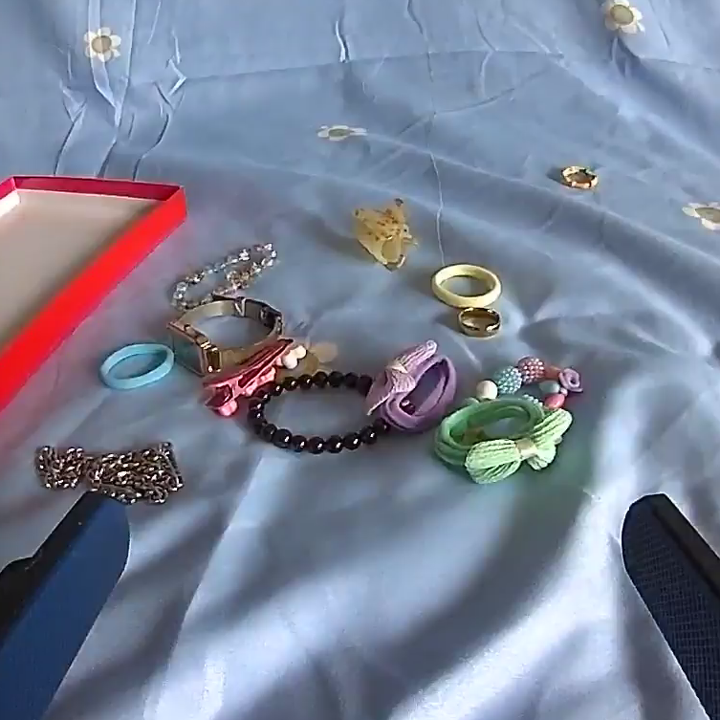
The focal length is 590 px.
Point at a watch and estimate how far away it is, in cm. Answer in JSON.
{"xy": [194, 348], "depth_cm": 29.4}
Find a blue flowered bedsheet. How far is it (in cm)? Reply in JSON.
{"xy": [369, 676], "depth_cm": 15.8}
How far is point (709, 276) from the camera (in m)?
0.307
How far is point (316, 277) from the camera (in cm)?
35.9
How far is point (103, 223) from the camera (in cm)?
44.8
